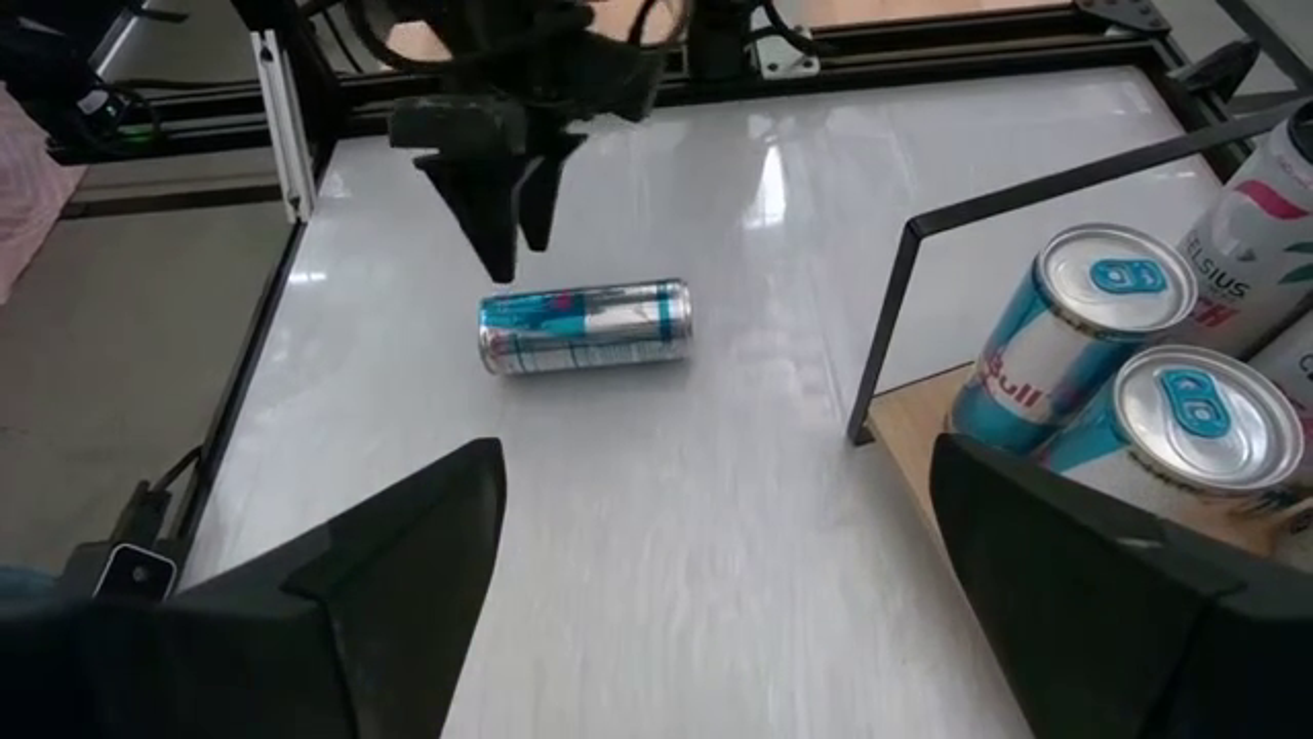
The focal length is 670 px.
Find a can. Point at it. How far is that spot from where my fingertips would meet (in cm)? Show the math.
Where the fingertips would meet: at (716, 482), depth: about 10.9 cm
Can: at (618, 325), depth: about 41.1 cm
Forward = object depth - fingertip depth = 41.1 - 10.9 = 30.2 cm
Right of the fingertips: about -3.1 cm
Down from the fingertips: about -4.5 cm
Distance = sqrt(forward^2 + right^2 + down^2) = sqrt(30.2^2 + (-3.1)^2 + (-4.5)^2) = 30.7 cm
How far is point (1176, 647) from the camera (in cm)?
6.2
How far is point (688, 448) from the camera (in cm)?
41.5
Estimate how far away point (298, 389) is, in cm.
47.0
